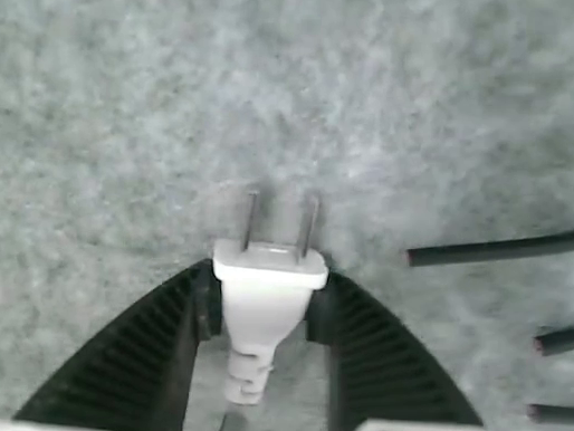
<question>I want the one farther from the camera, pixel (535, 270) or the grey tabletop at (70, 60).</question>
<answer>pixel (535, 270)</answer>
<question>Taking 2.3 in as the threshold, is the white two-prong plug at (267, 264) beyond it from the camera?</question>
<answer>Yes</answer>
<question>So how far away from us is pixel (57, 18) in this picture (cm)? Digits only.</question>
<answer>9.0</answer>
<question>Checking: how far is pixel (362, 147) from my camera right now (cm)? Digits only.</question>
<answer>10.6</answer>
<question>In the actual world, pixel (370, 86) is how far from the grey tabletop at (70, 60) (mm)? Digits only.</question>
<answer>58</answer>
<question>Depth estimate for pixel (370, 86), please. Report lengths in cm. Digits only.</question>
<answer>10.0</answer>
